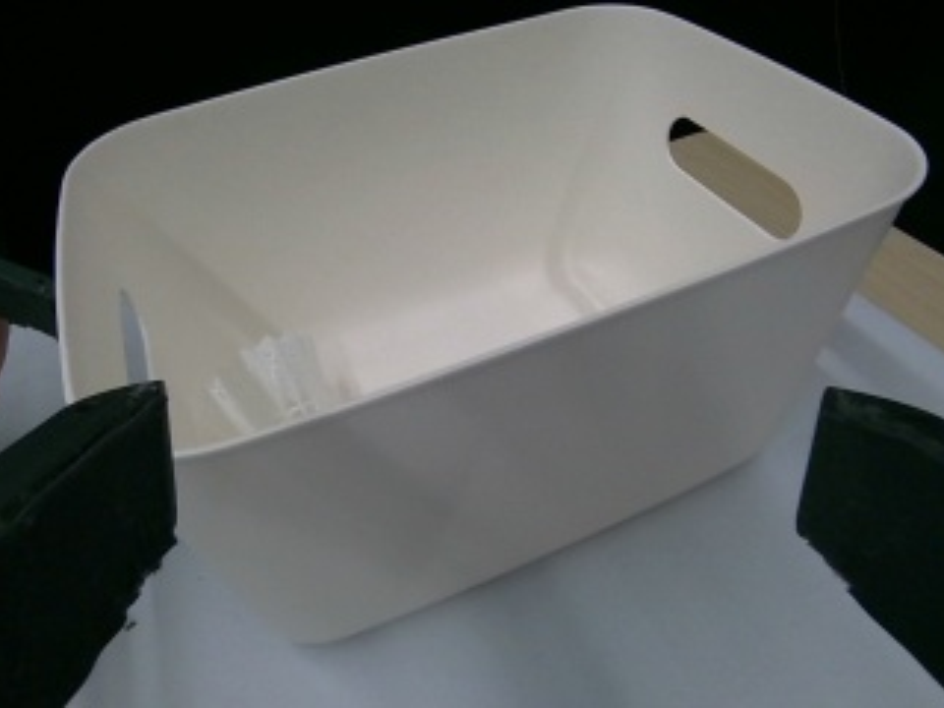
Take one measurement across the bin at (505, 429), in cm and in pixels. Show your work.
Physical size ≈ 22.2 cm
Opposite edges: (430, 41), (570, 544)
Size in pixels = √((570 − 430)² + (544 − 41)²) = 522 px
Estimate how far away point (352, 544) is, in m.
0.192
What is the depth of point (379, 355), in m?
0.354
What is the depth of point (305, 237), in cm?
31.9
